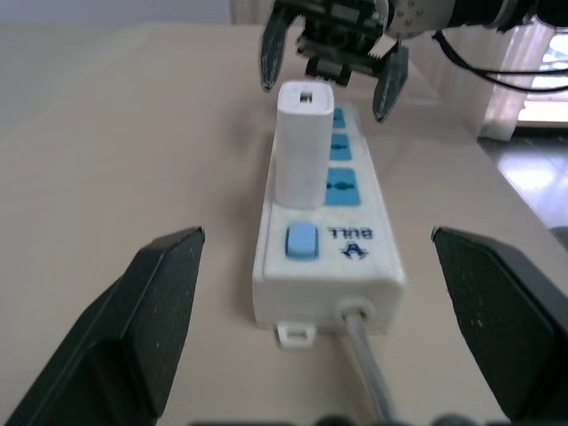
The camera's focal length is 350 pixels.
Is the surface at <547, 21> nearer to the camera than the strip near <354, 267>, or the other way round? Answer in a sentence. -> Of the strip near <354, 267> and the surface at <547, 21>, the one in front from the camera's view is the strip near <354, 267>.
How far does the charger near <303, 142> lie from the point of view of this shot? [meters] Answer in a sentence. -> The estimated depth of the charger near <303, 142> from the camera is 0.135 meters.
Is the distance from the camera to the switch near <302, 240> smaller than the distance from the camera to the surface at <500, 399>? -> no
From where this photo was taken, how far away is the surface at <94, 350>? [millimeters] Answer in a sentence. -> In this image, the depth of the surface at <94, 350> is roughly 58 millimeters.
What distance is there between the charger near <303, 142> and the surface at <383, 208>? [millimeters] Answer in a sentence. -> Taking depth into account, the charger near <303, 142> and the surface at <383, 208> are 51 millimeters apart.
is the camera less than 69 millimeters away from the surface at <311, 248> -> no
